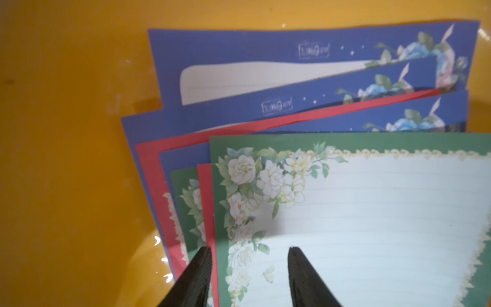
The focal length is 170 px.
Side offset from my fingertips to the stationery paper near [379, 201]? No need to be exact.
right 83 millimeters
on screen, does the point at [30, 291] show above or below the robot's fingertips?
below
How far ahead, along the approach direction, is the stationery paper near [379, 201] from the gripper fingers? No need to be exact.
roughly 22 millimeters
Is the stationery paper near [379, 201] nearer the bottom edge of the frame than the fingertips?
no
